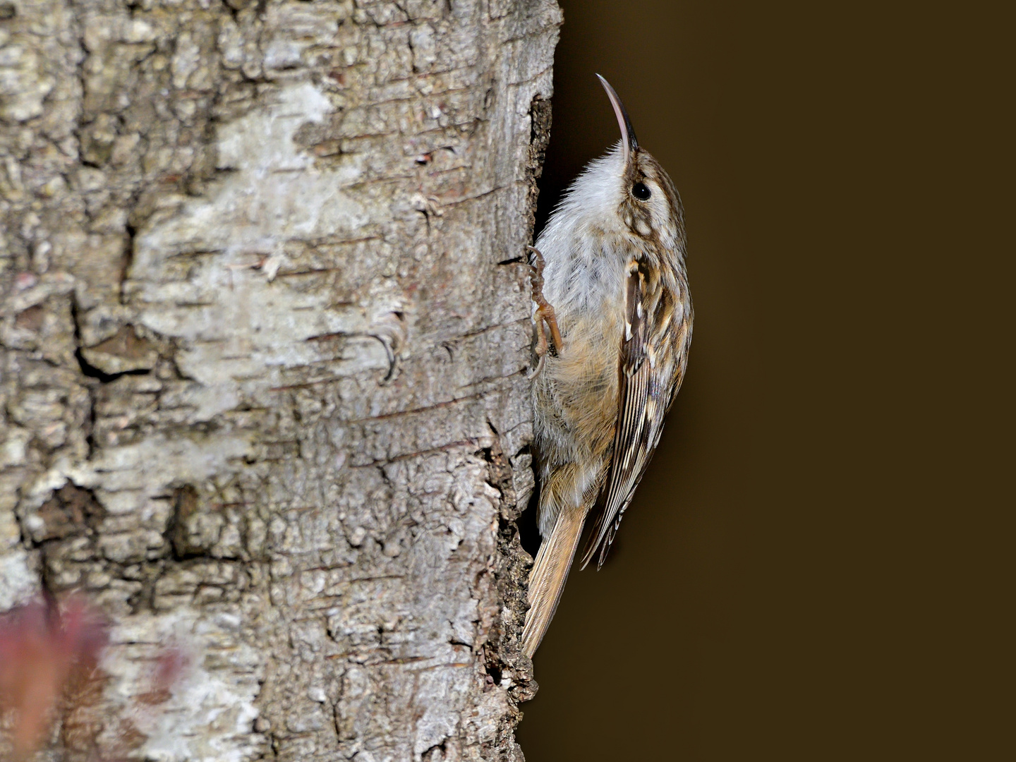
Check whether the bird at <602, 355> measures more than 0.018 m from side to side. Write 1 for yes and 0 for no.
1

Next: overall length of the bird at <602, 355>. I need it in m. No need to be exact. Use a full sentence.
The physical length of the bird at <602, 355> comes to roughly 0.12 m.

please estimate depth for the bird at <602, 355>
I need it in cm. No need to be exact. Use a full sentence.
Seen from the camera, the bird at <602, 355> lies at a depth of 24 cm.

